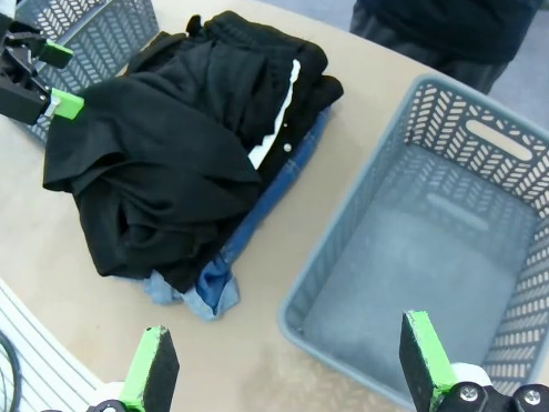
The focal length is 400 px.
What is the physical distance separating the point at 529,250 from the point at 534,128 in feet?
0.512

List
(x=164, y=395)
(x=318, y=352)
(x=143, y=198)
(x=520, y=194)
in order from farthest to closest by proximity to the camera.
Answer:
(x=520, y=194) > (x=143, y=198) > (x=318, y=352) > (x=164, y=395)

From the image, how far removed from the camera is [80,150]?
14.54 inches

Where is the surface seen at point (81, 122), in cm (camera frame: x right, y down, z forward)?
(-20.2, -8.8, 38.3)

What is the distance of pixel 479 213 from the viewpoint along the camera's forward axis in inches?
17.61

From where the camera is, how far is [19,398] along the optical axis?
552 mm

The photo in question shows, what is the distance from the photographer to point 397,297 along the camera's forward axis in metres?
0.422

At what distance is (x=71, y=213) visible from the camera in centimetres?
51.2

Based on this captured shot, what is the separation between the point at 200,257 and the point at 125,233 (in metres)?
0.079

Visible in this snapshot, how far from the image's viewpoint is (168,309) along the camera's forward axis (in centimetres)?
44.9

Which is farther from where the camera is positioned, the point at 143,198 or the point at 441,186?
the point at 441,186

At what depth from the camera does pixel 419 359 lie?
0.108m

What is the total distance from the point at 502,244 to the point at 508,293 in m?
0.060

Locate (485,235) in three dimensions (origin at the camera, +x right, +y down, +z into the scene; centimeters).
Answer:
(25.1, 3.4, 43.6)

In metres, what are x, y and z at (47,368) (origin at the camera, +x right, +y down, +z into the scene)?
(-0.392, 0.266, 0.571)

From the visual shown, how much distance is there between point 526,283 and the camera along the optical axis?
0.380m

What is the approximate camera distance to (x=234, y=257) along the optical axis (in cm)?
44.8

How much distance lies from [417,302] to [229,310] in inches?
8.29

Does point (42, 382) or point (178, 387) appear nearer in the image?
point (178, 387)

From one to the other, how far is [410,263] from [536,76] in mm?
1705

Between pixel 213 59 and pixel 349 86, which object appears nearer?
pixel 213 59

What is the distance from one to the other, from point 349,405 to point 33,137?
605 mm

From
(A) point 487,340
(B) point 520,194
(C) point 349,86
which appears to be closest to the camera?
(A) point 487,340
